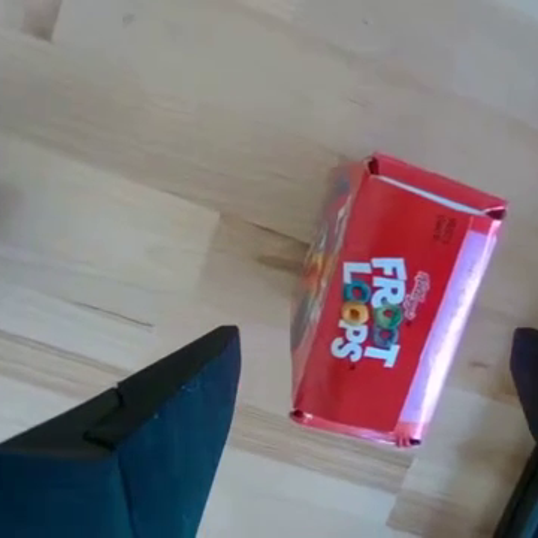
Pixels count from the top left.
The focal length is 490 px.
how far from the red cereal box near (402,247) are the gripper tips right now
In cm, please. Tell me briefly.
approx 2.8 cm
